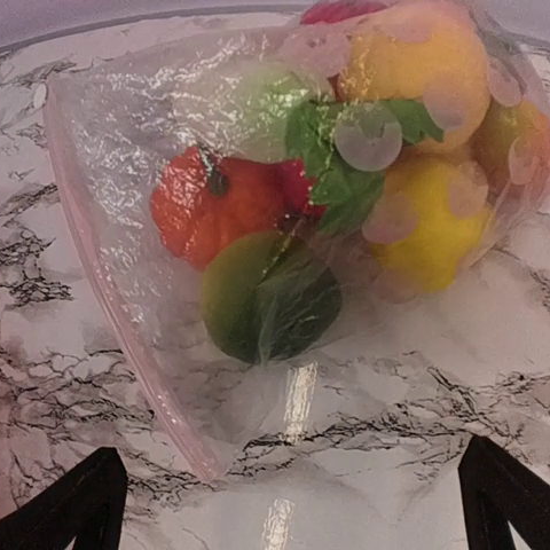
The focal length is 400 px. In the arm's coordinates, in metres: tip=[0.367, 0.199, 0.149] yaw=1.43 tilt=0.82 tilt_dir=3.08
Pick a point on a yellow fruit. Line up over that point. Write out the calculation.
Yellow fruit: pixel (427, 257)
Where the gripper would land: (308, 437)
Offset right in the picture ≈ 0.059 m
Offset up in the picture ≈ 0.082 m
Picture right, in the arm's axes = (cos(yaw), sin(yaw)) = (cos(1.43), sin(1.43)) = (0.140, 0.990)
Picture up, in the arm's axes = (-sin(yaw), cos(yaw)) = (-0.990, 0.140)
Move = offset right × picture right + offset up × picture up = 0.059 × (0.140, 0.990) + 0.082 × (-0.990, 0.140) = (-0.073, 0.070) m
Goal = tip + move = (0.367, 0.199) + (-0.073, 0.070) = (0.294, 0.269) m
Length of the move = √((-0.073)² + 0.070²) = 0.101 m
Lined up before the move (within 0.02 m)? 0.101 ≥ 0.02, so no
